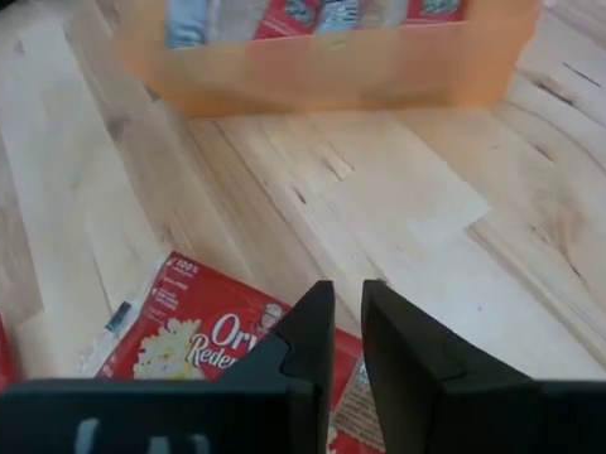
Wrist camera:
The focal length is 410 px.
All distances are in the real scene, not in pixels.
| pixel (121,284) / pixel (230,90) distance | 15.1 centimeters |
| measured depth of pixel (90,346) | 25.0 centimeters |
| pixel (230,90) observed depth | 28.7 centimeters |
